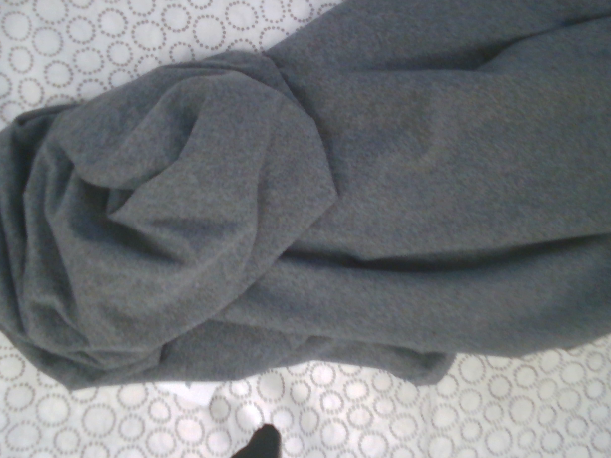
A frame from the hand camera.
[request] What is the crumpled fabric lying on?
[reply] It is lying on a white cloth with a pattern of dotted circles.
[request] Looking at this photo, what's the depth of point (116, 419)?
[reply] About 322 mm.
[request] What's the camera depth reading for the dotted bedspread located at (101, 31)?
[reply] About 307 mm.
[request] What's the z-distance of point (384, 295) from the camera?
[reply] About 303 mm.
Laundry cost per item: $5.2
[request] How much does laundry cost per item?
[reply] $5.2
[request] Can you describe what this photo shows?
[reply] A piece of grey fabric lies bunched and folded on a white cloth patterned with rings made of small dots. The fabric is gathered into a bundle on the left and spreads out towards the right. A small dark tip pokes into view at the bottom edge.
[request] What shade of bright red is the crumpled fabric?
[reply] It isn't red; it's grey.
